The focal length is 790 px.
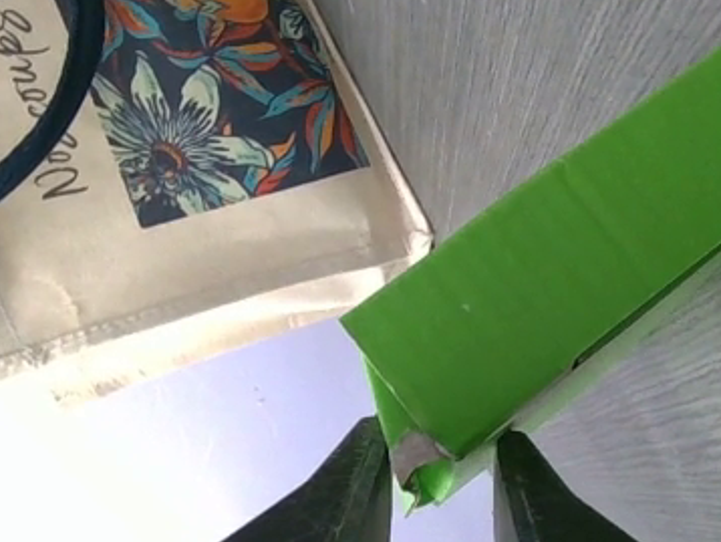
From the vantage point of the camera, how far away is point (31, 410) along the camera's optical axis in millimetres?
824

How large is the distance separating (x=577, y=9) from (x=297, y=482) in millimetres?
690

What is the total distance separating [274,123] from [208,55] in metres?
0.047

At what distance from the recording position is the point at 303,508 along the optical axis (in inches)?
3.94

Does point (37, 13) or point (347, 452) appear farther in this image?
point (37, 13)

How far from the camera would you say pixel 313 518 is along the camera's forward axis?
96mm

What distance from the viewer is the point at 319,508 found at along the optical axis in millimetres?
100

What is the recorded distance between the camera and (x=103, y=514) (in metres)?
0.801

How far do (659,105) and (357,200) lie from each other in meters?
0.334

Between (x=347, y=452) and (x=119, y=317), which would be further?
(x=119, y=317)

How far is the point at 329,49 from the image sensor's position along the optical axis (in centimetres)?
47.3

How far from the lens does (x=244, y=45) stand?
0.440 metres

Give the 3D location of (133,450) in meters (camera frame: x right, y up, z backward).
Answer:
(-0.227, -0.182, -0.814)

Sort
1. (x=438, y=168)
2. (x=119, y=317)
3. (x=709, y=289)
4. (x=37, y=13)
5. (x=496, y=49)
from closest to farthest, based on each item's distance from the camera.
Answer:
(x=709, y=289), (x=496, y=49), (x=438, y=168), (x=37, y=13), (x=119, y=317)

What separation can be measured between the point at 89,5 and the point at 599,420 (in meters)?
0.289

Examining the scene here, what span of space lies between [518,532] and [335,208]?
364 mm

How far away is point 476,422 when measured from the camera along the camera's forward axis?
11.3 centimetres

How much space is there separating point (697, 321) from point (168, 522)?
2.330 ft

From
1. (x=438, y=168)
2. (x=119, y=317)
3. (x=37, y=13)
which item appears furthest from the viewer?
(x=119, y=317)

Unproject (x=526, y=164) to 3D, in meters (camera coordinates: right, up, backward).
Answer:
(0.055, 0.035, -0.259)

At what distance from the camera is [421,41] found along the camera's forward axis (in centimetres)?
30.9

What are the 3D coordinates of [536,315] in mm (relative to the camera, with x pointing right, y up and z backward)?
(26, -7, -116)

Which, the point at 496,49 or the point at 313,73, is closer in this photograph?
the point at 496,49
